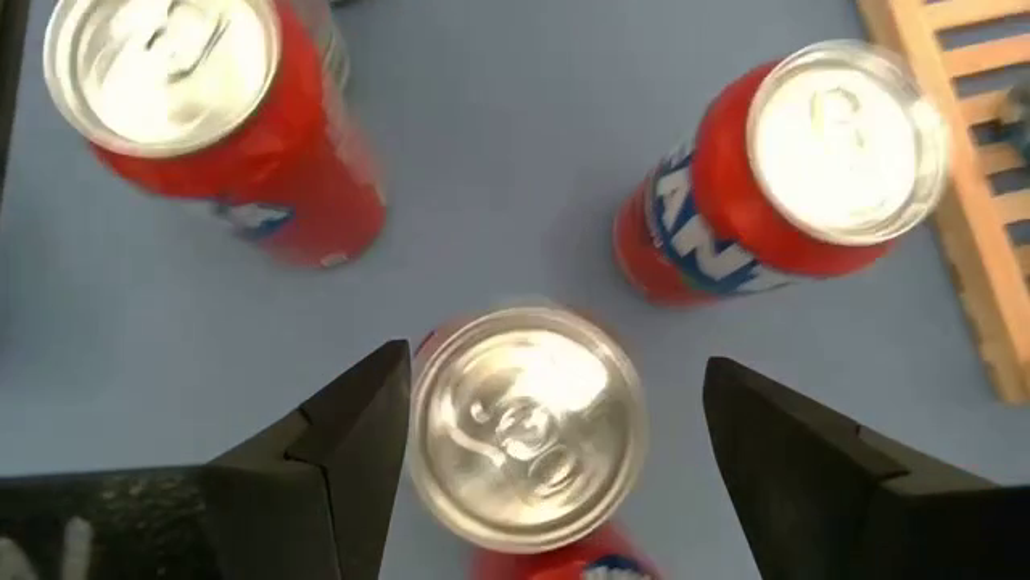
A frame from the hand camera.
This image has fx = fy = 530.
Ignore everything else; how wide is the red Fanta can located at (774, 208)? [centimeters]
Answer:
around 5.8 cm
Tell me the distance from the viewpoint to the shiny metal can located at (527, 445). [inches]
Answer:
around 4.2 in
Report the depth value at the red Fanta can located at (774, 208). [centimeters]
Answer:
around 12.9 cm
